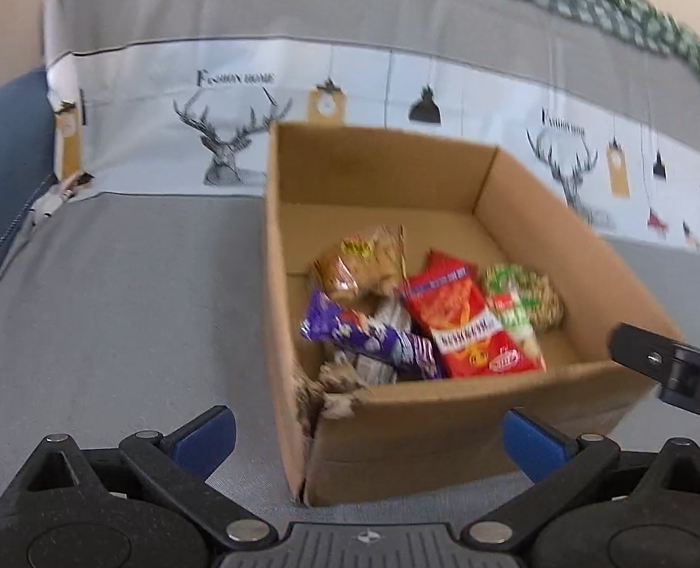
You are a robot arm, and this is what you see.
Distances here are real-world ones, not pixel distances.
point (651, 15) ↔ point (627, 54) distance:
18.9 cm
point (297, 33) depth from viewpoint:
57.8 cm
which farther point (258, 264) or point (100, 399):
Point (258, 264)
